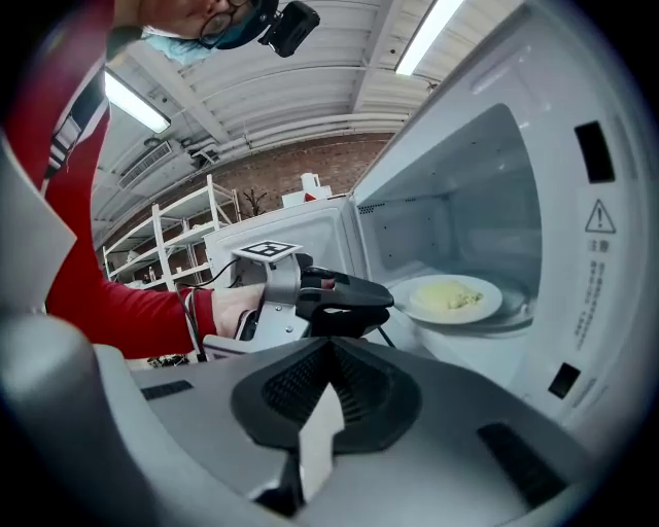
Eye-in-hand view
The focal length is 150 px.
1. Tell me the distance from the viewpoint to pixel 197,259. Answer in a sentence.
The camera is 176.9 centimetres from pixel 197,259.
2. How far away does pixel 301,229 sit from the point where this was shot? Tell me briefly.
About 29.2 centimetres.
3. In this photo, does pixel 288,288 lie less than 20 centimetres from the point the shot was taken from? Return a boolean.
True
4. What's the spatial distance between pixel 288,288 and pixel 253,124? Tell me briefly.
About 234.1 centimetres.
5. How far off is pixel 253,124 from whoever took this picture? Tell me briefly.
145.4 centimetres or so.
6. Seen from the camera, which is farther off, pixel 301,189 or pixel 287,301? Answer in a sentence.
Pixel 301,189 lies farther out.
